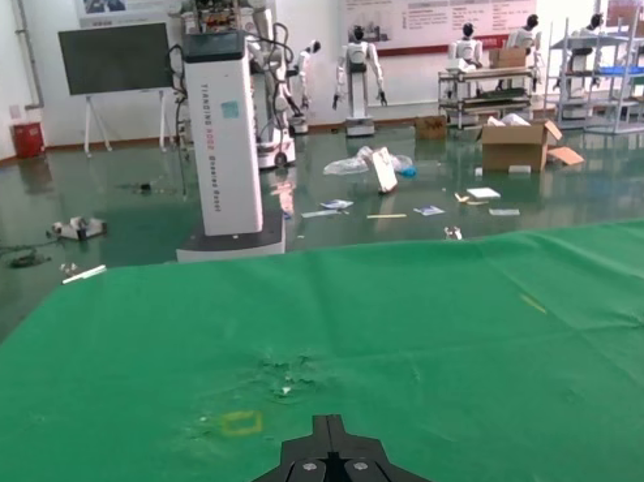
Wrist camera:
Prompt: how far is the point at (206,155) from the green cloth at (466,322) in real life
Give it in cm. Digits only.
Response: 187

